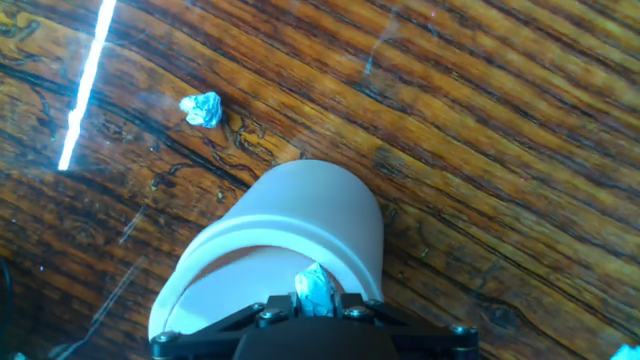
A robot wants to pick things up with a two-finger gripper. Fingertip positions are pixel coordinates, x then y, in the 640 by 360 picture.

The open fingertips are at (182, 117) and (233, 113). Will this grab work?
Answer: Yes

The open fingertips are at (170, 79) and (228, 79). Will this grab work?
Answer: No

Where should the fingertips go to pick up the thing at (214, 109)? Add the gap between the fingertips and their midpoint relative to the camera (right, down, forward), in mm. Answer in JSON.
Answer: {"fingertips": [[192, 80], [220, 136]], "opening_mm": 51, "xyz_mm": [-98, -56, 380]}

